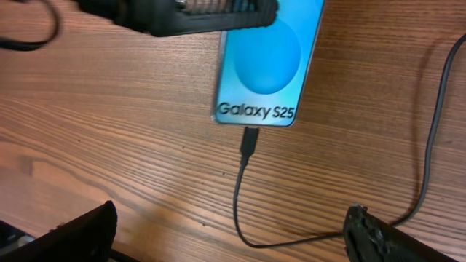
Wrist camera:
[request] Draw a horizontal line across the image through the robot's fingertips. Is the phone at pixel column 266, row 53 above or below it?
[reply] Above.
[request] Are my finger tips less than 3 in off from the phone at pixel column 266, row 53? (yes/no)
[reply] No.
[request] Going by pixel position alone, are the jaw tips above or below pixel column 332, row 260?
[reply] Above.
